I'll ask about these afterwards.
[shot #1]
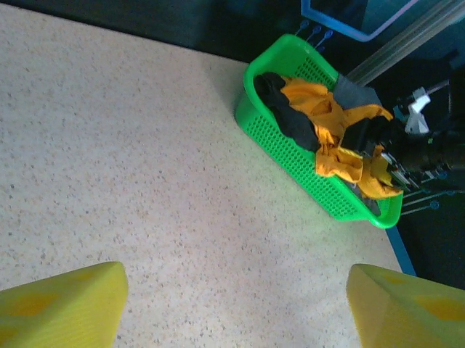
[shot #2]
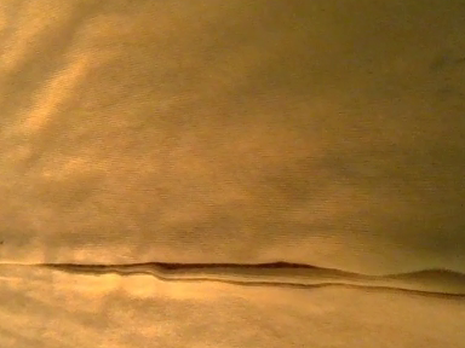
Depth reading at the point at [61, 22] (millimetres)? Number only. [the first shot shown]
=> 415
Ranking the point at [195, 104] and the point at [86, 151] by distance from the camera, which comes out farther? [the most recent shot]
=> point at [86, 151]
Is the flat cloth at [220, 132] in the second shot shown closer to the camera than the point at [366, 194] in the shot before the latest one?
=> Yes
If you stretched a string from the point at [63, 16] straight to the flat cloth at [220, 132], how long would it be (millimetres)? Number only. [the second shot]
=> 55
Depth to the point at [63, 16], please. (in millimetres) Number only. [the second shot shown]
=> 130
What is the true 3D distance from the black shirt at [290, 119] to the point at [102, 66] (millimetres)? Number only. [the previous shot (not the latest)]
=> 293
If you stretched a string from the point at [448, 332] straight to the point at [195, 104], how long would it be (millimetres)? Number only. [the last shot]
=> 83
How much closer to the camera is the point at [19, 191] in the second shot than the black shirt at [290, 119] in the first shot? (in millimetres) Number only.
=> 242
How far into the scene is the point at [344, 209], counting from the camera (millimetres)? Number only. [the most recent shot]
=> 113
